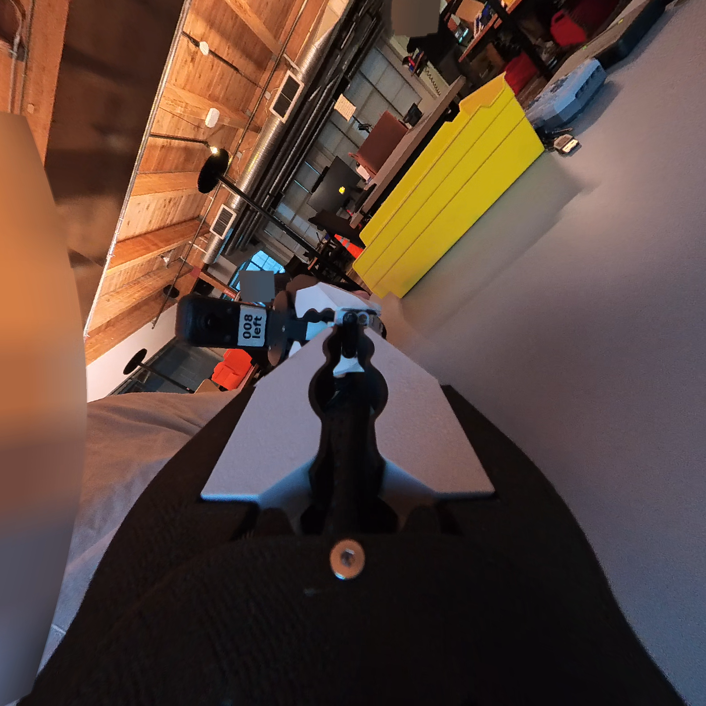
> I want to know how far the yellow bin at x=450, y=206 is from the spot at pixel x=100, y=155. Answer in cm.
Approximately 328.0 centimetres.
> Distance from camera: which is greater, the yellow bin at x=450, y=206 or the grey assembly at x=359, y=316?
The yellow bin is further.
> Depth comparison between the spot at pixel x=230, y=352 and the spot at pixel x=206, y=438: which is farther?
I'd go with the spot at pixel x=230, y=352.
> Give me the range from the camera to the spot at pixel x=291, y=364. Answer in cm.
Roughly 10.5 centimetres from the viewpoint.
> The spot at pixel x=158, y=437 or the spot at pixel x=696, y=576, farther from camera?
It's the spot at pixel x=158, y=437.
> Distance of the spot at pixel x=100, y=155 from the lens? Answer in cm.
Looks like 240.8 centimetres.
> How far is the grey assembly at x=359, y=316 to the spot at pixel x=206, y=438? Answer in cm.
Straight line: 10.9 centimetres.
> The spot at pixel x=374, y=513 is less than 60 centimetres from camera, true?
Yes.
